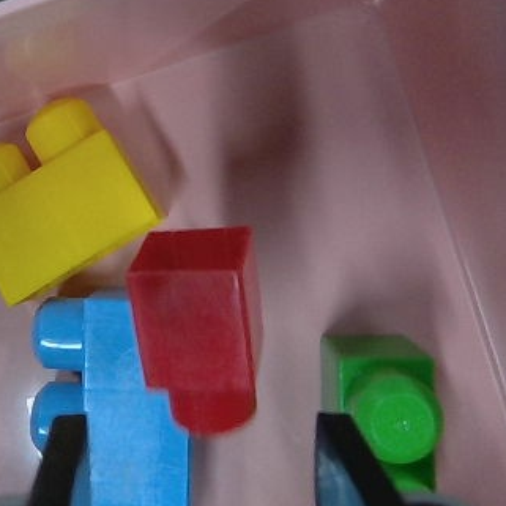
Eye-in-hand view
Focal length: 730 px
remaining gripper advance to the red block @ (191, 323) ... 2.7 cm.
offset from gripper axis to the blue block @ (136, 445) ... Left 1.6 cm, then down 4.2 cm.
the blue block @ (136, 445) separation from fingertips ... 10.4 cm.
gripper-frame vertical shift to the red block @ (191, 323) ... Up 2.1 cm.
